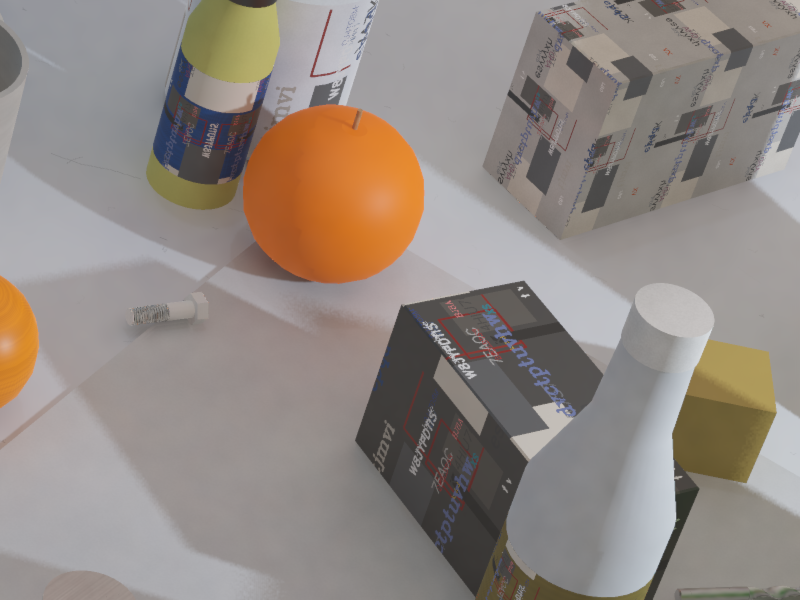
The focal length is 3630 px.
depth reading for the block at <725, 412>: 159cm
estimated depth of the bottle at <607, 469>: 133cm
the bolt at <171, 311> distance to camera: 159cm
lens-to-surface at <721, 95> distance: 174cm
the box at <646, 106> depth from viewpoint: 170cm
sensor-to-surface at <190, 205> distance: 167cm
distance from camera to the surface at <289, 202>: 160cm
